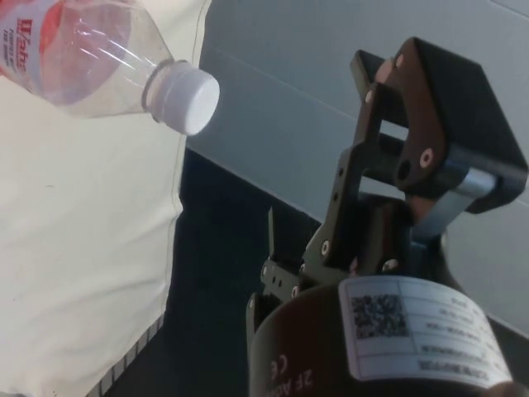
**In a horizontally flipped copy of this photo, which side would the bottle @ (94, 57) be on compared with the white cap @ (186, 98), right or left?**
Right.

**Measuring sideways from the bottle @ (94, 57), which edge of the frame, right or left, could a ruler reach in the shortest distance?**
Left.

